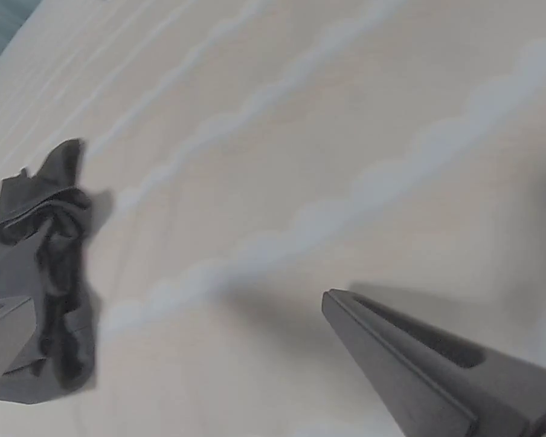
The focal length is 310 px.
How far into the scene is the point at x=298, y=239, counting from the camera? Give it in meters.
I'd say 0.135m.
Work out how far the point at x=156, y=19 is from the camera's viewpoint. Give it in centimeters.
It's roughly 25.0cm from the lens.
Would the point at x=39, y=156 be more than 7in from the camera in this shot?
yes
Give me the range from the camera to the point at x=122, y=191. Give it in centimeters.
Approximately 19.7cm.
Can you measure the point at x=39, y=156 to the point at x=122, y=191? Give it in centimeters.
19.6cm
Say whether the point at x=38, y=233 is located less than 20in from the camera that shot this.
yes
